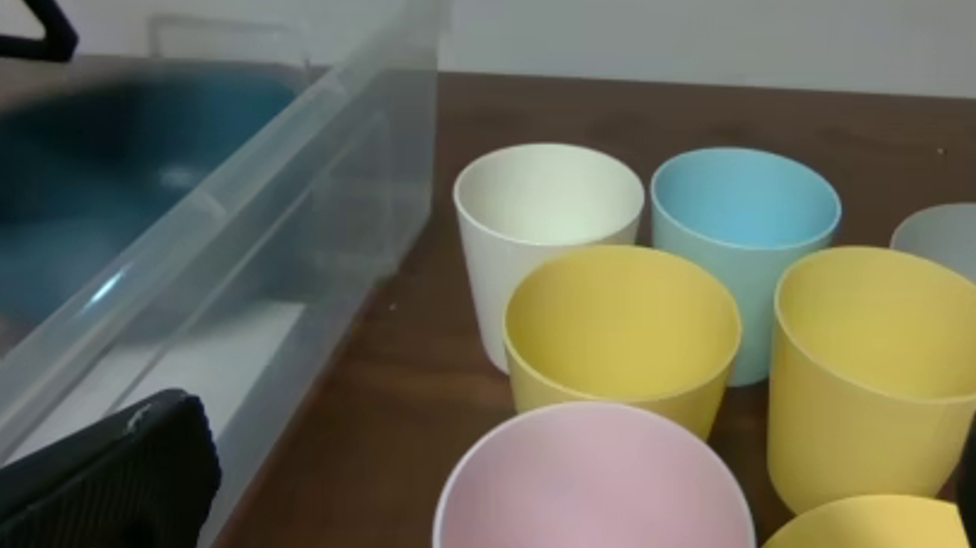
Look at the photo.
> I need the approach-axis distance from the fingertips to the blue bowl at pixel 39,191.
0.248 meters
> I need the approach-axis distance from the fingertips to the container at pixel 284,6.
0.340 meters
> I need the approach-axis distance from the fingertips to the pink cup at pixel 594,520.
0.096 meters
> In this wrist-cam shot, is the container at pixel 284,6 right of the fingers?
no
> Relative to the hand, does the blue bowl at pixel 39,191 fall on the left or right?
left
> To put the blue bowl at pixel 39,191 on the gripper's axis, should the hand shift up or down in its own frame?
down
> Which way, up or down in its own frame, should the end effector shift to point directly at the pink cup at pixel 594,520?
down
